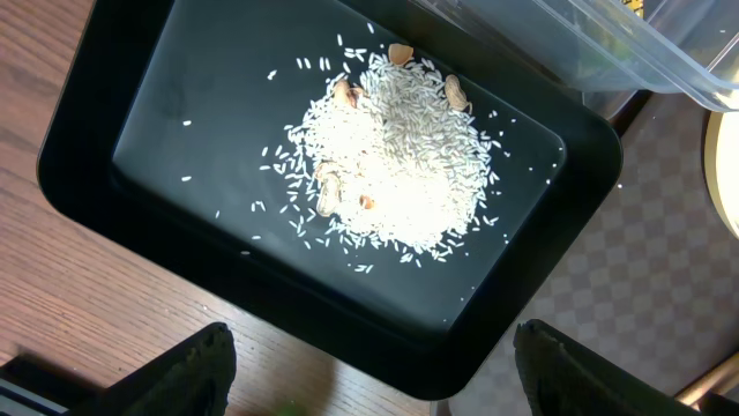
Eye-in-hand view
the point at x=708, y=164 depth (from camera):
22.3 cm
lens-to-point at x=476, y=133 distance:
22.5 cm
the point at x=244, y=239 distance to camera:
24.5 cm
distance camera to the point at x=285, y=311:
22.9 cm
